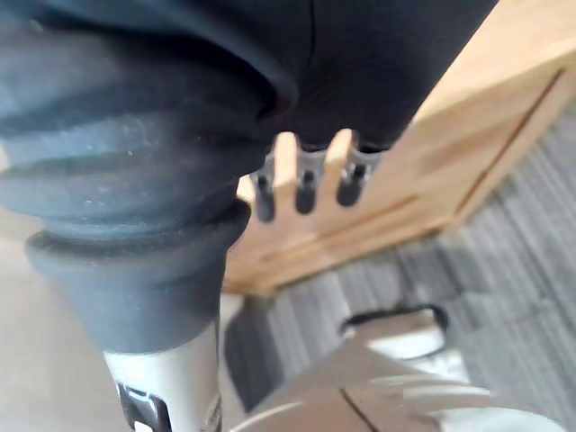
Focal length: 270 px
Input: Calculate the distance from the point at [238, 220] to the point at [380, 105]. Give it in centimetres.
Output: 5.5 centimetres
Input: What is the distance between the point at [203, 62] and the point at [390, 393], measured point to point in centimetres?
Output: 14.2 centimetres
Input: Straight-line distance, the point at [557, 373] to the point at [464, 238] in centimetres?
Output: 25.8 centimetres
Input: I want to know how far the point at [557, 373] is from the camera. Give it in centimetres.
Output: 43.7 centimetres
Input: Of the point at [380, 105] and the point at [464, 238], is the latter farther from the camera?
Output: Yep
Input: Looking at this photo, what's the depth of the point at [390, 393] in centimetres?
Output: 12.2 centimetres
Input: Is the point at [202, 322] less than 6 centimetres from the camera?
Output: Nope
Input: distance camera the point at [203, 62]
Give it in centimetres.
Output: 4.6 centimetres
